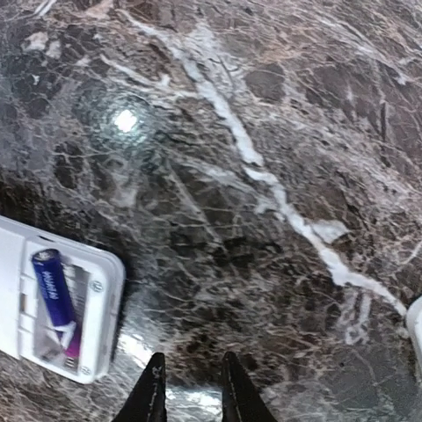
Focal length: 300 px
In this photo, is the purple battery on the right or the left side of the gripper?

Left

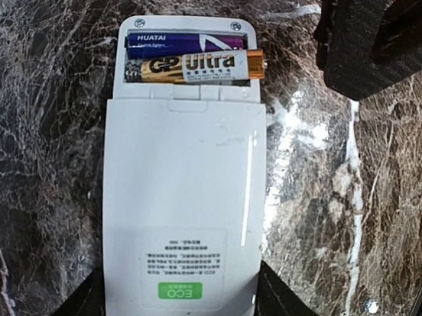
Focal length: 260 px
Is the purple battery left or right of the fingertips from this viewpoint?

Left

